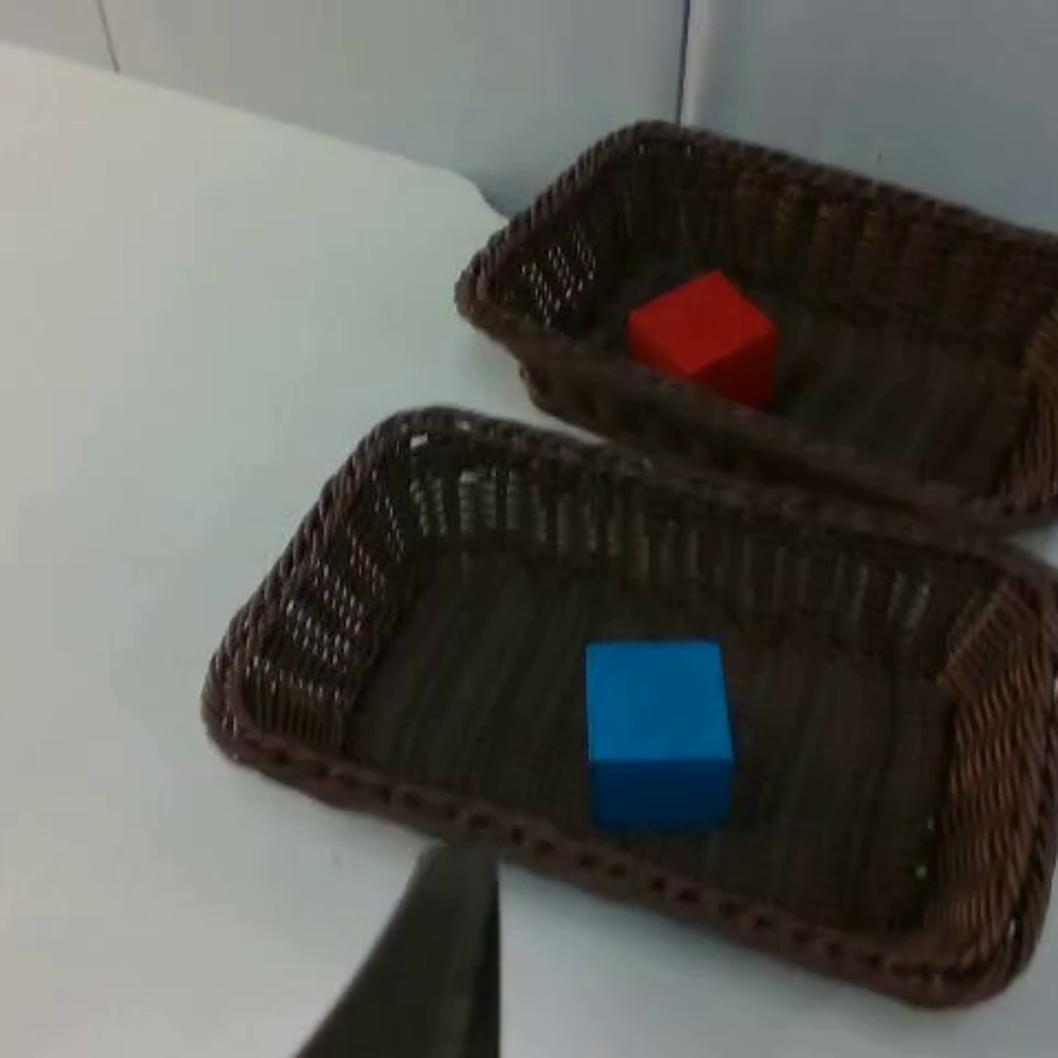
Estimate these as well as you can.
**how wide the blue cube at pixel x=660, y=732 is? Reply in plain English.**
In reality, the blue cube at pixel x=660, y=732 is 0.051 metres wide.

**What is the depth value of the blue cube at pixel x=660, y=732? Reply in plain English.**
The distance from the camera to the blue cube at pixel x=660, y=732 is 0.466 metres.

